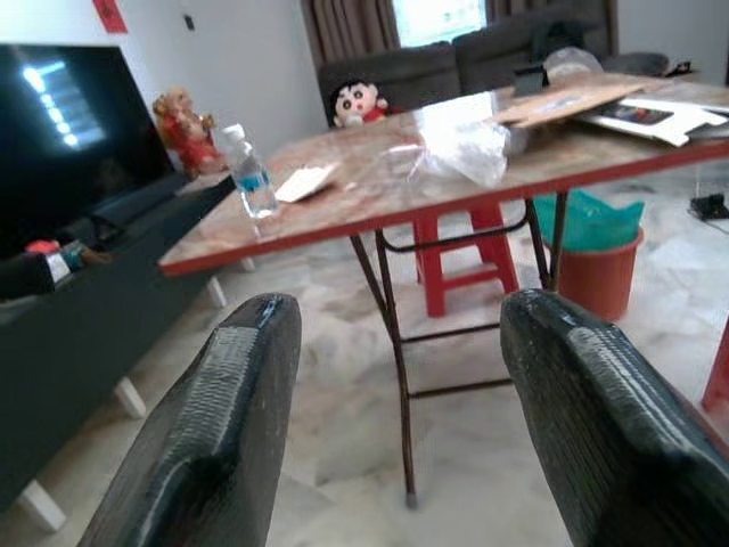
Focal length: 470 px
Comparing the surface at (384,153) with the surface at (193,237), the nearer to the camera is the surface at (193,237).
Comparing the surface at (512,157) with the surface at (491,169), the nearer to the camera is the surface at (491,169).
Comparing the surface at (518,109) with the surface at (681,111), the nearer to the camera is the surface at (681,111).
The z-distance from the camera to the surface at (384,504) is 1014 millimeters.
